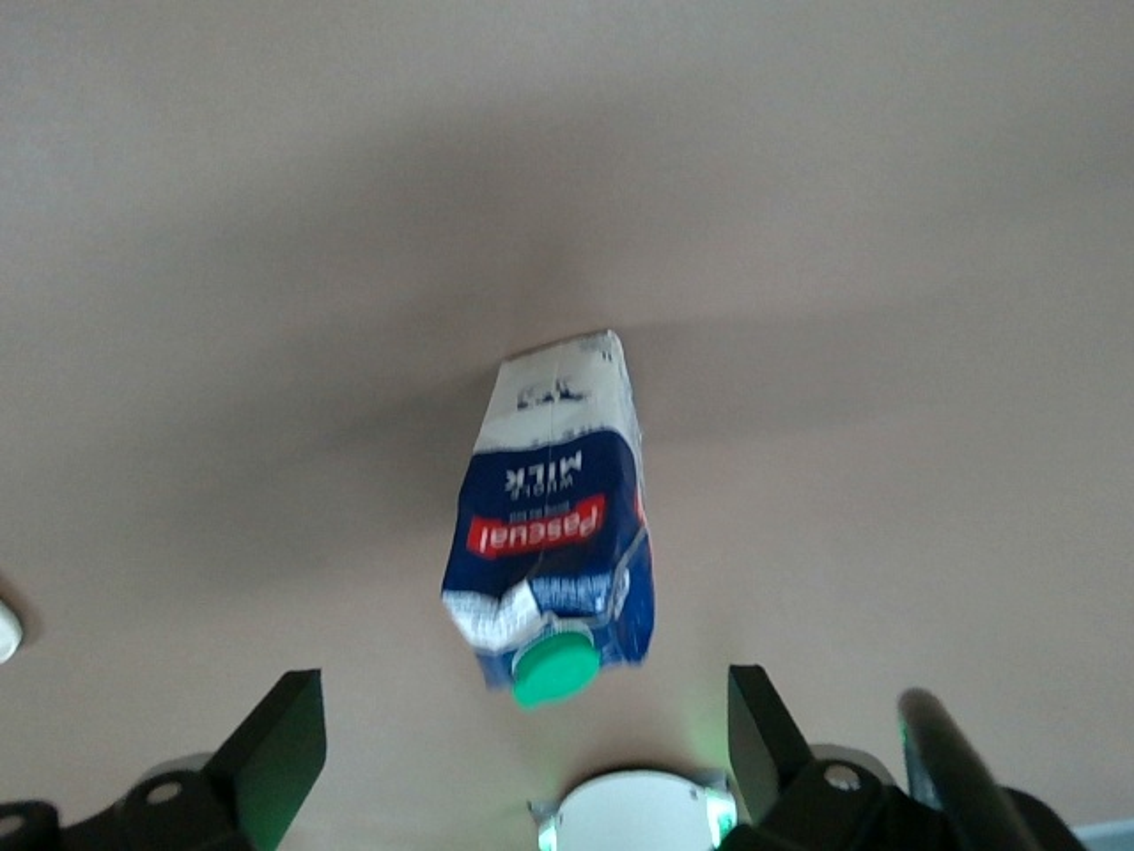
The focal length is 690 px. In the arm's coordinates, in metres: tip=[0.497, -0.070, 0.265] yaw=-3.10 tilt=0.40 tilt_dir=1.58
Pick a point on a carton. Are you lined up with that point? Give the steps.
Carton: at (559, 532)
Where the gripper would land: (553, 305)
Offset right in the picture ≈ 0.006 m
Offset up in the picture ≈ -0.032 m
Picture right, in the arm's axes = (cos(yaw), sin(yaw)) = (cos(-3.10), sin(-3.10)) = (-0.999, -0.042)
Picture up, in the arm's axes = (-sin(yaw), cos(yaw)) = (0.042, -0.999)
Move = offset right × picture right + offset up × picture up = 0.006 × (-0.999, -0.042) + (-0.032) × (0.042, -0.999) = (-0.007, 0.032) m
Goal = tip + move = (0.497, -0.070) + (-0.007, 0.032) = (0.490, -0.038) m
Distance to move = √((-0.007)² + 0.032²) = 0.033 m
Lined up (within 0.02 m)? 0.033 ≥ 0.02, so no
